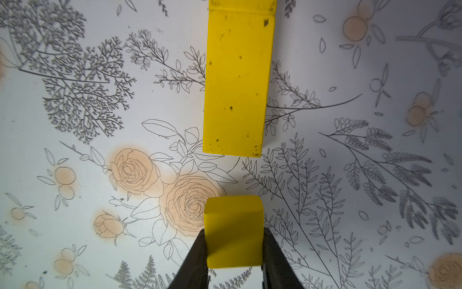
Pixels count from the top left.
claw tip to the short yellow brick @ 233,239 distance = 1.4 cm
